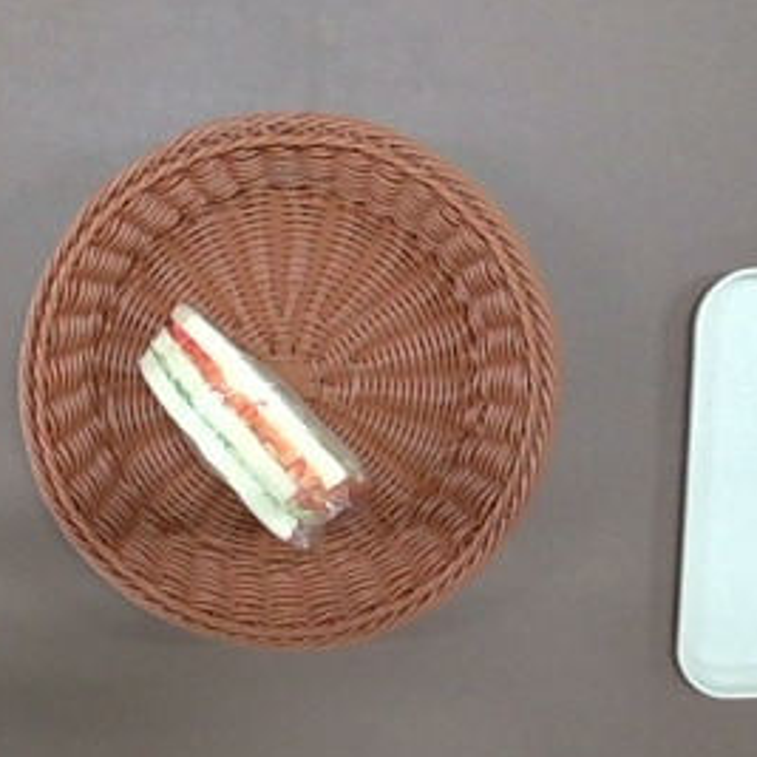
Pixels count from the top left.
[request] Does dragging the sandwich rightward take it away from the middle of the image?
[reply] no
[request] Claim one: the basket at (457, 483) is bigger than the sandwich. Claim two: the sandwich is bigger than the basket at (457, 483). Which claim is false, claim one or claim two?
[reply] claim two
[request] Moving the sandwich away from the photo's centre by pulling: which side is the puller on, right or left?
[reply] left
